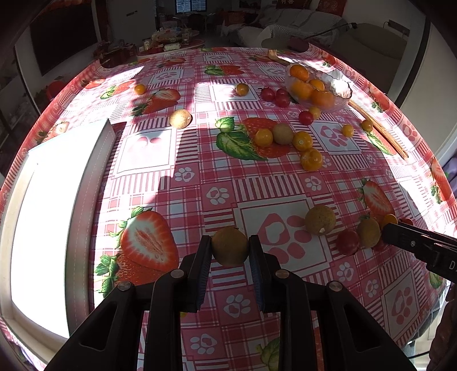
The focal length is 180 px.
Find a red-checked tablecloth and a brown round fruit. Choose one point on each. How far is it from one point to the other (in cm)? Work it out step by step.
Red-checked tablecloth: at (200, 160), depth ≈ 17.6 cm
Brown round fruit: at (230, 249), depth ≈ 10.8 cm
Difference across the image ≈ 7.6 cm
Depth difference = 17.6 - 10.8 = 6.8 cm
Distance = sqrt(difference across the image^2 + depth difference^2) = sqrt(7.6^2 + 6.8^2) = 10.2 cm
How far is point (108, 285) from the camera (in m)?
0.107
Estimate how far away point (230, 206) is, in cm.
15.0
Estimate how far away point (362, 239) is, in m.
0.125
